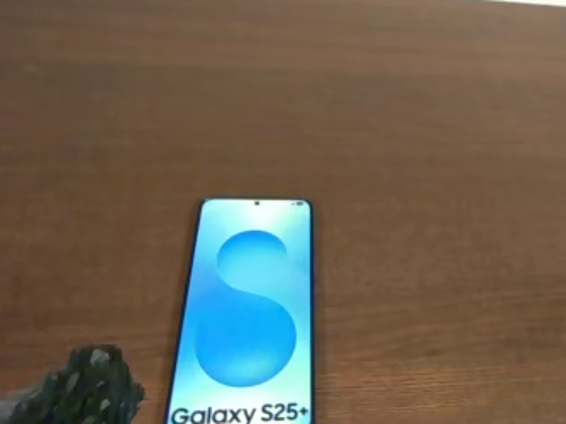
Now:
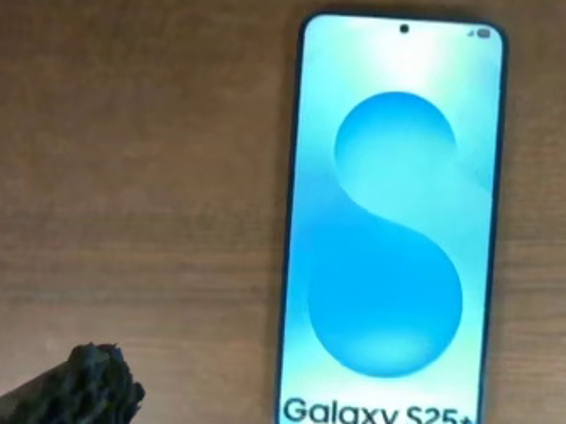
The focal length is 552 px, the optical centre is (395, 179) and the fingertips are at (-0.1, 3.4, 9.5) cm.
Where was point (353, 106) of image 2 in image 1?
[228, 237]
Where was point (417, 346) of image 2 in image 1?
[268, 364]
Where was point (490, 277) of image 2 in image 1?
[312, 319]
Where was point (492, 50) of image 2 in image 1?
[304, 210]
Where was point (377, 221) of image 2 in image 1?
[241, 294]
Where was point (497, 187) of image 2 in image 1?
[312, 272]
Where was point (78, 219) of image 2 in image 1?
[39, 313]
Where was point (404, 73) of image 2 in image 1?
[257, 221]
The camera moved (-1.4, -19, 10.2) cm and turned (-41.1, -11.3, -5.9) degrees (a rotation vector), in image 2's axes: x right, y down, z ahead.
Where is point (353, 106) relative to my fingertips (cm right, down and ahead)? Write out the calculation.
In image 1: (228, 237)
Lens distortion: small
With the camera's turn undone = (228, 237) rotated by (41.1, 11.3, 5.9) degrees = (341, -219)
Shift in y = -219 - 106 = -325 px
Pixels from centre = -219 - 179 = -398 px
Depth = (focal length · move down - pixels from centre · move ahead) / shift = (552 · (-19) - (-398) · 10.2) / (-325) = (-10488 - (-4059.6)) / (-325) = -6428.4 / (-325) = 19.8 cm
Right of the camera = (x - centre x) · depth / focal length = (353 - 395) · 19.8 / 552 = -1.5 cm
Down from the camera = (y - centre y) · depth / focal length = (106 - 179) · 19.8 / 552 = -2.6 cm
Offset = (right, down, depth) - fingertips = (-1.5, -2.6, 19.8) - (-0.1, 3.4, 9.5) = (-1.4, -6.0, 10.3) cm
Between the fingers? no
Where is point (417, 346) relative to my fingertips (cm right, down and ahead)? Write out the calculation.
In image 1: (268, 364)
Lens distortion: small
With the camera's turn undone = (268, 364) rotated by (41.1, 11.3, 5.9) degrees = (384, -59)
Shift in y = -59 - 346 = -405 px
Pixels from centre = -59 - 179 = -238 px
Depth = (focal length · move down - pixels from centre · move ahead) / shift = (552 · (-19) - (-238) · 10.2) / (-405) = (-10488 - (-2427.6)) / (-405) = -8060.4 / (-405) = 19.9 cm
Right of the camera = (x - centre x) · depth / focal length = (417 - 395) · 19.9 / 552 = 0.8 cm
Down from the camera = (y - centre y) · depth / focal length = (346 - 179) · 19.9 / 552 = 6.0 cm
Offset = (right, down, depth) - fingertips = (0.8, 6.0, 19.9) - (-0.1, 3.4, 9.5) = (0.9, 2.6, 10.4) cm
Between the fingers? no
